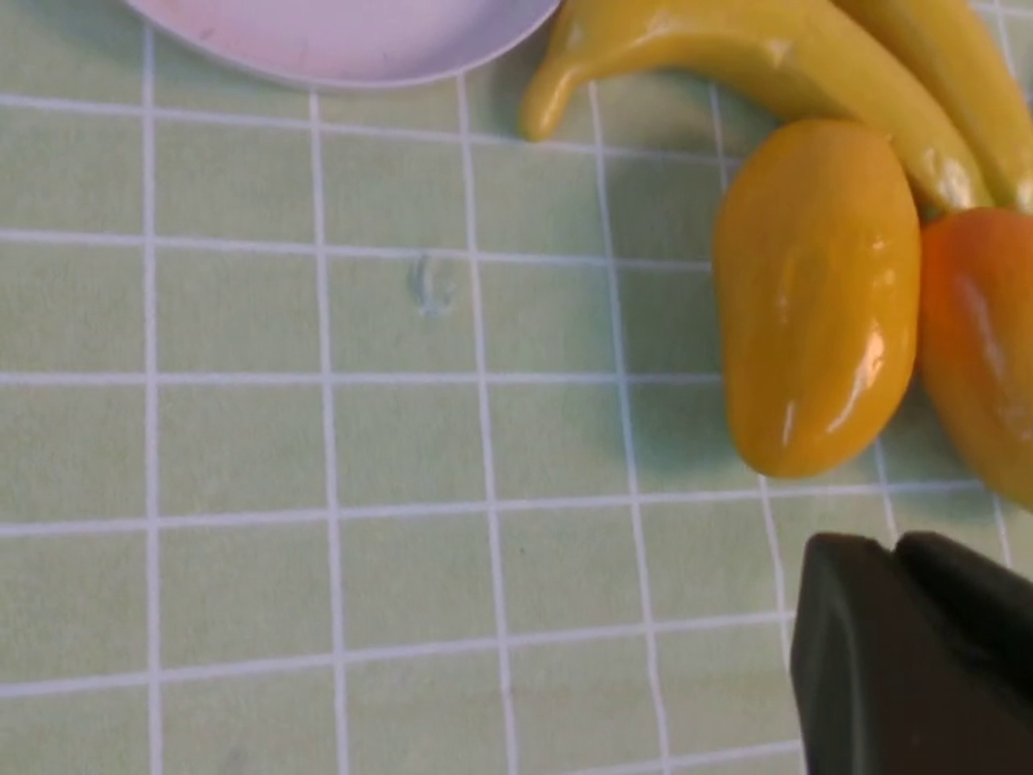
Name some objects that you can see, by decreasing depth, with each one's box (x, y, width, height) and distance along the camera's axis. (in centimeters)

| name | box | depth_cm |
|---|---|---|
| yellow banana | [833, 0, 200, 213] | 36.4 |
| yellow banana | [521, 0, 470, 212] | 33.4 |
| orange mango | [918, 208, 115, 301] | 31.7 |
| pink plate | [124, 0, 436, 89] | 30.8 |
| yellow mango | [713, 119, 209, 359] | 29.2 |

